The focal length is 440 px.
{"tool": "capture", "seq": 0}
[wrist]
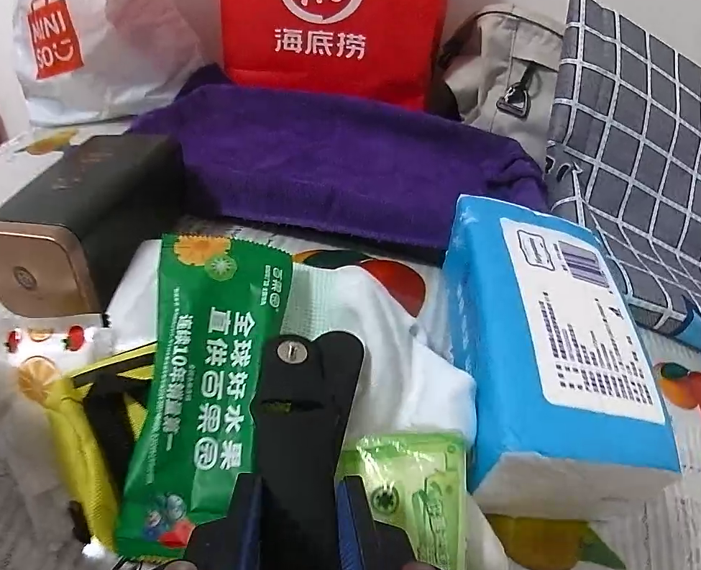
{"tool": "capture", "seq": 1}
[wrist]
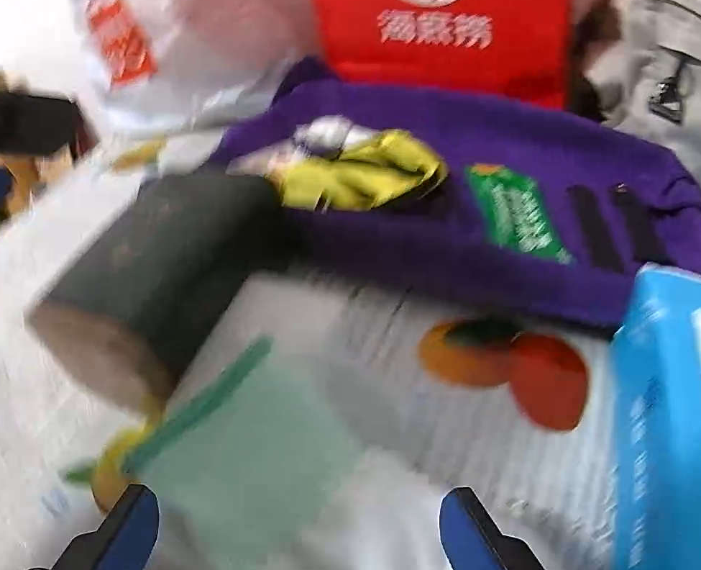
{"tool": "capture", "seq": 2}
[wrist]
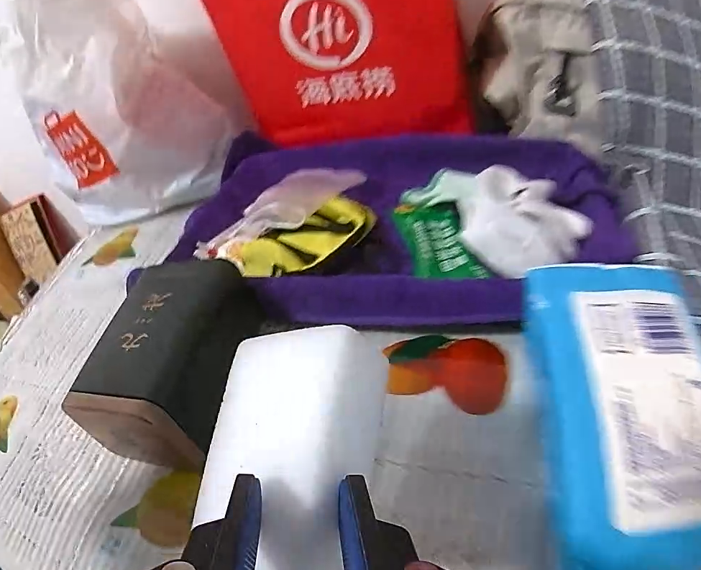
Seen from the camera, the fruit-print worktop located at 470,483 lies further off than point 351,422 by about 0.067 m.
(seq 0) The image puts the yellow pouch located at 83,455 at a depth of 0.118 m.
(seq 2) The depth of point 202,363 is 0.234 m.
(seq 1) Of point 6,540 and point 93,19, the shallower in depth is point 6,540.
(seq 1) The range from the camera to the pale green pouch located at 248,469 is 0.132 m.
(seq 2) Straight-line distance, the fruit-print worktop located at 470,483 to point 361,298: 0.125 m.
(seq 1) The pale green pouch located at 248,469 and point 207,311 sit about 0.073 m from each other.
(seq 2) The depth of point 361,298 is 0.269 m.
